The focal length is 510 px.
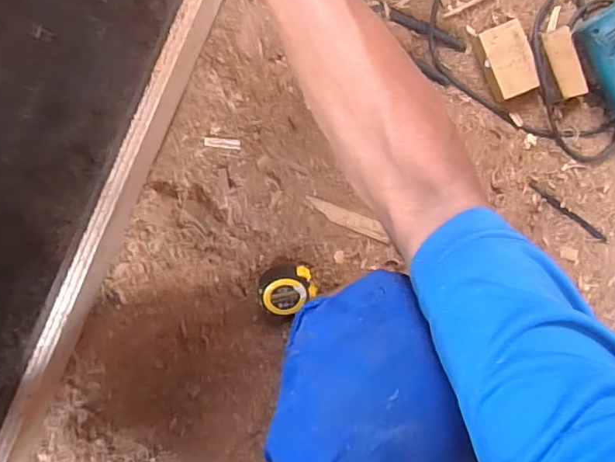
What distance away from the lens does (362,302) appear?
0.32 m

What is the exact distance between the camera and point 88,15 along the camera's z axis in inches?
16.89

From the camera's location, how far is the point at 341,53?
28.7 centimetres

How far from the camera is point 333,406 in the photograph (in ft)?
0.97

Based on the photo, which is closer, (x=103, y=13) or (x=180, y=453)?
(x=103, y=13)

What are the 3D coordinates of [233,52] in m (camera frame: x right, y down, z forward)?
(-0.093, -0.229, 0.644)

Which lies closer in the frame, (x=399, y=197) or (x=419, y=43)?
(x=399, y=197)

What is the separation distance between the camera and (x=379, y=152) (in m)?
0.30

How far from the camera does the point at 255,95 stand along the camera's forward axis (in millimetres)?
657

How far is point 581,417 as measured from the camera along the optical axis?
0.674 ft

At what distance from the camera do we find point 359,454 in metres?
0.29

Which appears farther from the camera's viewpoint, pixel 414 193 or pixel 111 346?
pixel 111 346

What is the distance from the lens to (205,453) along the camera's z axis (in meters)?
0.72

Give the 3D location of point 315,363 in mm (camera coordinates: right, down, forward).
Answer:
(7, 74, 303)

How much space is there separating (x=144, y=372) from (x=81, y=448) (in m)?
0.11

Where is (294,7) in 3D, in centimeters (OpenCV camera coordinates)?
(-0.7, -13.1, 28.8)

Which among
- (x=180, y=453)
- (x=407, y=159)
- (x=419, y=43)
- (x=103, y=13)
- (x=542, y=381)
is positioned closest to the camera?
(x=542, y=381)

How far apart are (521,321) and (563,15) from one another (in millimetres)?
580

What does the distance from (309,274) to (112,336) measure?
9.95 inches

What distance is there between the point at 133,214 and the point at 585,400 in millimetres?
569

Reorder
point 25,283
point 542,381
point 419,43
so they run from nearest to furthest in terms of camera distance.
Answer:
1. point 542,381
2. point 25,283
3. point 419,43

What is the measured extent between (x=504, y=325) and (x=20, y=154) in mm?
395

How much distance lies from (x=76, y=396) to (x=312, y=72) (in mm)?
555
